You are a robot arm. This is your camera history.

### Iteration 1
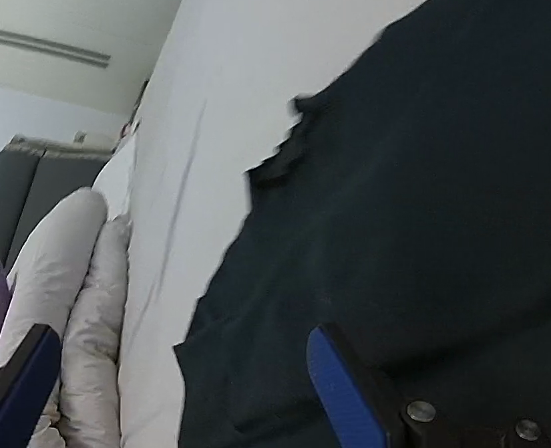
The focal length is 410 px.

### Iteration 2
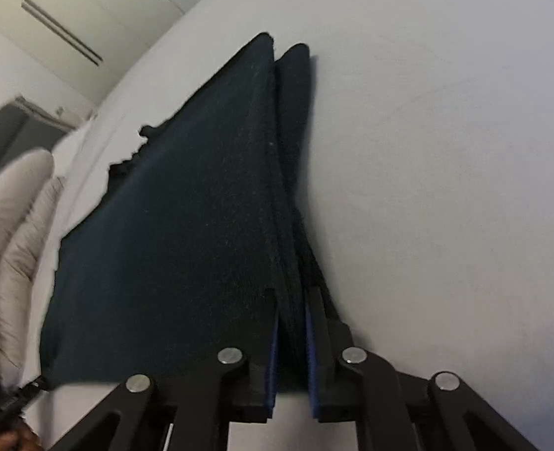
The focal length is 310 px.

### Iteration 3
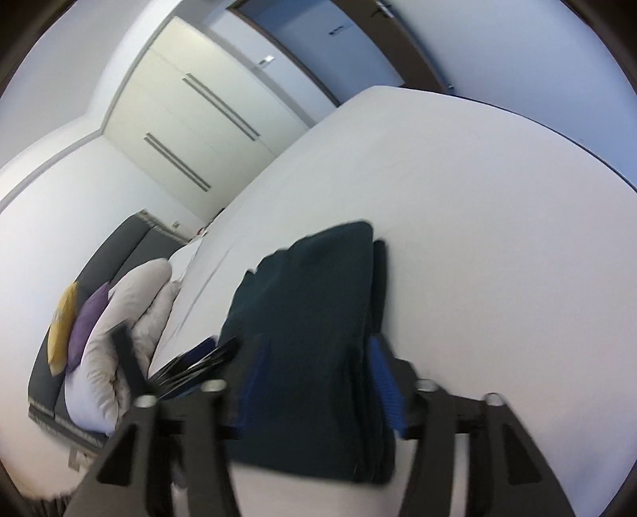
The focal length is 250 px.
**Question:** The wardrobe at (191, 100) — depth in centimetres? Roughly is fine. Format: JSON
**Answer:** {"value_cm": 174}

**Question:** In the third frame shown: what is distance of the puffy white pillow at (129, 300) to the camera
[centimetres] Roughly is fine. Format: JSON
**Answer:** {"value_cm": 79}

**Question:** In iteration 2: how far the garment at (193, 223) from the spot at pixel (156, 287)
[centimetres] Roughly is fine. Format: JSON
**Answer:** {"value_cm": 5}

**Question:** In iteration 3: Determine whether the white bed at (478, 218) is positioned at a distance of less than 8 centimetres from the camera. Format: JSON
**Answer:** {"value": false}

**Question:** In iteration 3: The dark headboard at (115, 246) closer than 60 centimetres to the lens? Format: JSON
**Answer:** {"value": false}

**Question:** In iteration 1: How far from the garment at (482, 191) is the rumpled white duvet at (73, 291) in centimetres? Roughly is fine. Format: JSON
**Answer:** {"value_cm": 94}

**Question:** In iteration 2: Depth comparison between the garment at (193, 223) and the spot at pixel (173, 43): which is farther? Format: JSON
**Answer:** {"value": "spot at pixel (173, 43)"}

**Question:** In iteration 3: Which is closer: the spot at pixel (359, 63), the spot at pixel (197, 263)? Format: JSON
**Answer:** {"value": "spot at pixel (197, 263)"}

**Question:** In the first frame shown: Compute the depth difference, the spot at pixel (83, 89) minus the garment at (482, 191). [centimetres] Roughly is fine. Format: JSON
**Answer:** {"value_cm": 224}

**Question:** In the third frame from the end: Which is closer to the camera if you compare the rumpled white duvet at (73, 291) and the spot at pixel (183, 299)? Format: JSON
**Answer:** {"value": "spot at pixel (183, 299)"}

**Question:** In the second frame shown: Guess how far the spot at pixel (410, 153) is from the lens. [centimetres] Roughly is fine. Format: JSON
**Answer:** {"value_cm": 12}

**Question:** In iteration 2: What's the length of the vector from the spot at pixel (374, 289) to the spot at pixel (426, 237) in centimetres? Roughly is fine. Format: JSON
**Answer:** {"value_cm": 3}

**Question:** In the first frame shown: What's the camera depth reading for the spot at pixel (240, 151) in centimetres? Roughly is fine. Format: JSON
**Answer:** {"value_cm": 45}

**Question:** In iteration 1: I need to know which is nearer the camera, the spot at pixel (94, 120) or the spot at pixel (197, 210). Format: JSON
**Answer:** {"value": "spot at pixel (197, 210)"}

